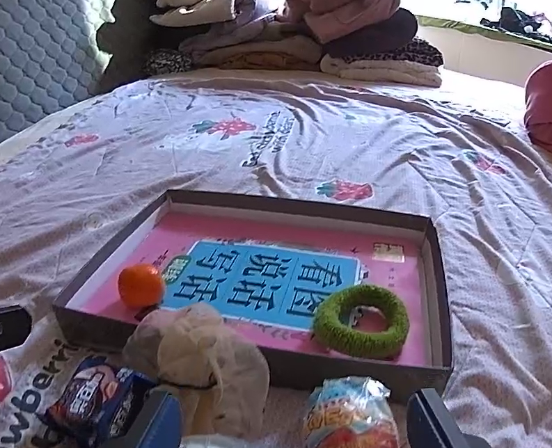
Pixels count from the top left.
Is the point at [105, 190] in excess of 79 cm from the lens? (Y/N)
Answer: N.
Tell me the distance between the point at [46, 120] and the point at [256, 145]. Reply in plain English.
Answer: I get 54.9 cm.
Estimate how far from the lens the point at [526, 51] is. Reply in plain English.
Answer: The depth is 240.0 cm.
